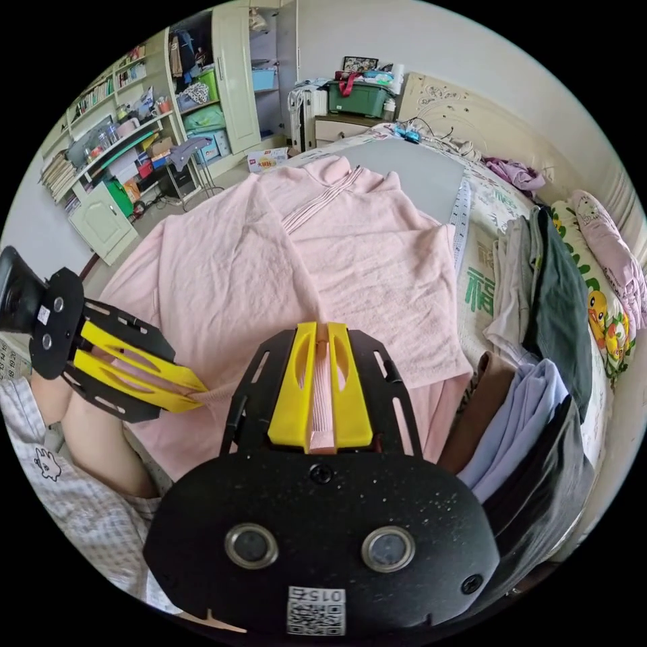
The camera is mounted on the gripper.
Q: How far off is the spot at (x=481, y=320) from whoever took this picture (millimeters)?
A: 227 mm or so.
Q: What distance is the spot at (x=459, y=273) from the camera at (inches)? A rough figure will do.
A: Maybe 10 in.
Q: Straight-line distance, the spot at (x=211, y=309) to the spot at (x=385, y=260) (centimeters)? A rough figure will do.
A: approx 23 cm
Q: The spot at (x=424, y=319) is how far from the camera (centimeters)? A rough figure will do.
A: Somewhere near 20 cm.
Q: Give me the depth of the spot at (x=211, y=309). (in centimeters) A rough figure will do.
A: It's roughly 20 cm from the lens.
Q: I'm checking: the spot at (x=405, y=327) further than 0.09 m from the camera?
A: Yep
